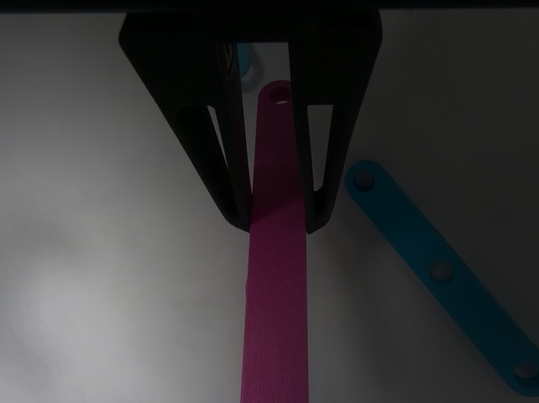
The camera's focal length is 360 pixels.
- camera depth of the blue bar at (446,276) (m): 0.15
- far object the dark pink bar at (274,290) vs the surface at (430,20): surface at (430,20)
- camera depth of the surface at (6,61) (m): 0.26
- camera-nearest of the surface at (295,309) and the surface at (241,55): surface at (295,309)
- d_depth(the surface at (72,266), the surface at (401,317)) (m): 0.09
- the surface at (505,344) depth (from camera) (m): 0.14
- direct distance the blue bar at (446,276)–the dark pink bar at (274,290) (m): 0.08
